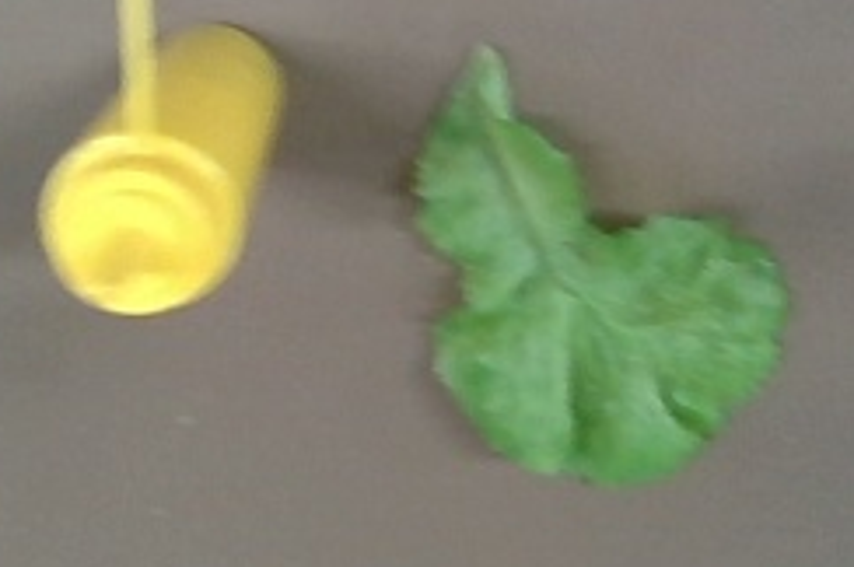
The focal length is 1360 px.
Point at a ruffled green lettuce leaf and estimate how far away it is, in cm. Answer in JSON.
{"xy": [596, 316], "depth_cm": 47.8}
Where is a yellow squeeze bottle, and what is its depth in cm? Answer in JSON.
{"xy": [166, 190], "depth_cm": 32.4}
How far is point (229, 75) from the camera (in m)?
0.409
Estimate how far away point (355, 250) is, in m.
0.483
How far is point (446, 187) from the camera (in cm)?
46.7
